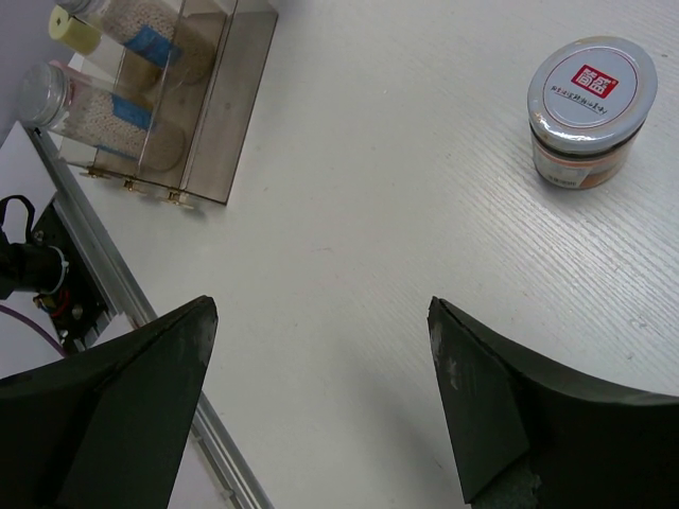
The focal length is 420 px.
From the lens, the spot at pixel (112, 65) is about 491 millimeters away.
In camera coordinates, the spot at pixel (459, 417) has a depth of 116 millimeters.
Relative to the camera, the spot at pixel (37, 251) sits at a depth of 530 millimeters.
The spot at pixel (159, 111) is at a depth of 444 millimeters.
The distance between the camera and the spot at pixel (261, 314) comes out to 419 millimeters.
